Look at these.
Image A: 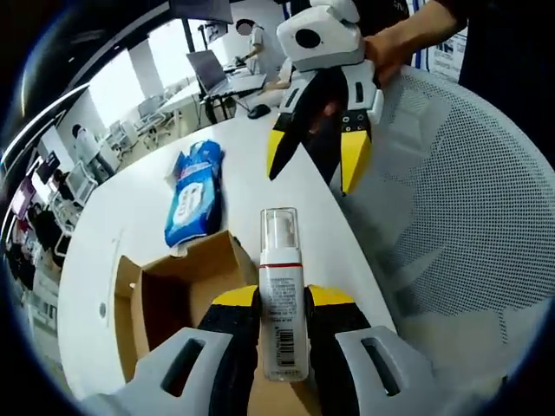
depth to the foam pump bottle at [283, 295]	98 mm.
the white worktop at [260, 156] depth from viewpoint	454 mm.
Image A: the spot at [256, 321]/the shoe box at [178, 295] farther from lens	The shoe box at [178, 295].
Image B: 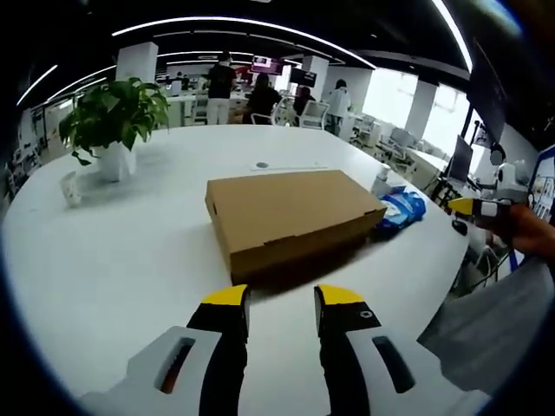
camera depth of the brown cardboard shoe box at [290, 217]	244 mm.
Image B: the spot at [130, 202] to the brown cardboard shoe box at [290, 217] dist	384 mm.
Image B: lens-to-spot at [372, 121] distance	3802 mm.
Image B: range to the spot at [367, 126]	3910 mm.
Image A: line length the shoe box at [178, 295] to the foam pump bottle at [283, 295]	240 mm.
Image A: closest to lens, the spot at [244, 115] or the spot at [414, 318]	The spot at [414, 318].
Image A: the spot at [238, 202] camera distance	363 mm.
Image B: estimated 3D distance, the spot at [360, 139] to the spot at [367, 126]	427 mm.
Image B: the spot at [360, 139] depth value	4022 mm.
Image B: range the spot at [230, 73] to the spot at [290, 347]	2983 mm.
